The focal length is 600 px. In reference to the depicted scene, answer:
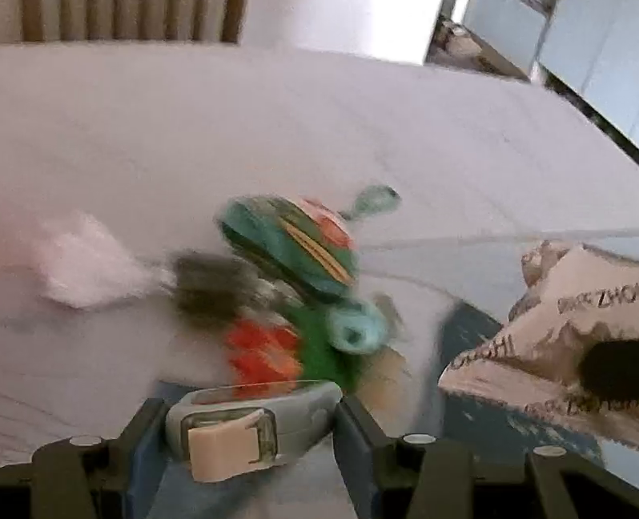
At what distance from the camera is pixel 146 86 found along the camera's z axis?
47.3 centimetres

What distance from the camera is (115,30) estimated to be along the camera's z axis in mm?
1064

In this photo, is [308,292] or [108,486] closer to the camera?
[108,486]

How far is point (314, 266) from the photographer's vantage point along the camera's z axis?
30.8 cm

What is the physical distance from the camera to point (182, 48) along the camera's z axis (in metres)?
0.54

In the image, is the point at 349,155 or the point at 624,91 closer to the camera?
the point at 349,155

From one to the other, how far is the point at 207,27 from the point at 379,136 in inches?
30.60

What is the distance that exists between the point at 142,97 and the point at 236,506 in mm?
341

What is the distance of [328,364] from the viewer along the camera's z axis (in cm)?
28.6

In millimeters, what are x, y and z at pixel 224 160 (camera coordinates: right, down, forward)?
(-66, -70, 415)

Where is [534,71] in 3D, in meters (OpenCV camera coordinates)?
(1.024, -0.873, 2.599)

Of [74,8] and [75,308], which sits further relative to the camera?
[74,8]

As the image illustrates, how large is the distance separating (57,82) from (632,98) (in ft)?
7.43

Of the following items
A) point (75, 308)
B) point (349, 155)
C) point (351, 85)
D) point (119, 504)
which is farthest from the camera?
point (351, 85)

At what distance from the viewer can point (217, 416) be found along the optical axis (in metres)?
0.13

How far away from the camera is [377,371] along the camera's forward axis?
287mm

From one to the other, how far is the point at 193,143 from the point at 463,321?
0.23 m

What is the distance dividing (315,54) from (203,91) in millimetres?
154

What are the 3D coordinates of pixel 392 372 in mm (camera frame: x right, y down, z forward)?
(36, 55, 290)

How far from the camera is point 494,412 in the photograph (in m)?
0.30

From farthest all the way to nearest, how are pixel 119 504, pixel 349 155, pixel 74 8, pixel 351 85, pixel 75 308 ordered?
1. pixel 74 8
2. pixel 351 85
3. pixel 349 155
4. pixel 75 308
5. pixel 119 504

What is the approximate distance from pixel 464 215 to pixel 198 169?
0.19 m

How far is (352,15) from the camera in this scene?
1.31 meters
